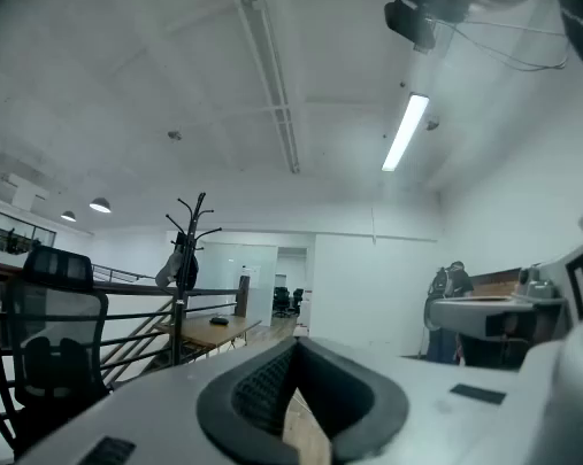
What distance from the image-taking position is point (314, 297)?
8.973 feet

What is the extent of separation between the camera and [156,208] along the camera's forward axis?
12.385ft

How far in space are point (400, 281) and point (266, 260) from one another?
3.587m

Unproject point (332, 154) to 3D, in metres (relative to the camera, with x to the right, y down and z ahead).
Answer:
(0.733, -1.411, 2.974)

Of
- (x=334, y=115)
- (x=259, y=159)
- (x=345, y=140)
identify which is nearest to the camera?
(x=334, y=115)

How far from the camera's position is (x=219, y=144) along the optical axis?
9.615 feet

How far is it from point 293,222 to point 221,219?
1486 millimetres

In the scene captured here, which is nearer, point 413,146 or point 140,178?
point 413,146

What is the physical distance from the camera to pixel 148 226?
12.157ft

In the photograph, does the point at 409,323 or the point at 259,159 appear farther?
the point at 259,159

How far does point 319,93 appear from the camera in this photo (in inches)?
76.63

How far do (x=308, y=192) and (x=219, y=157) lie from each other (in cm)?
205.7

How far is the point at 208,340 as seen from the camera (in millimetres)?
961

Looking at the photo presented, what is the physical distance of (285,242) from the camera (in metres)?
4.969

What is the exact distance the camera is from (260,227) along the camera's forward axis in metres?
3.209

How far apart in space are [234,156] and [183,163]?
143.0 cm

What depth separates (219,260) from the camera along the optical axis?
5.255 metres

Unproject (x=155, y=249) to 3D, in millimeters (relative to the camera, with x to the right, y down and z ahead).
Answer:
(-3544, 377, 3845)

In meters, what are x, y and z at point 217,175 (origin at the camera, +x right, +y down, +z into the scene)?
(-1.664, -1.335, 3.740)

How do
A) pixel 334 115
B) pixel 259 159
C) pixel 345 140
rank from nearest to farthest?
pixel 334 115, pixel 345 140, pixel 259 159

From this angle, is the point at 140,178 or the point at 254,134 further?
the point at 140,178

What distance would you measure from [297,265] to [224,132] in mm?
5567

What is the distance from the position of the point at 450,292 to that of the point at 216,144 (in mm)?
4422
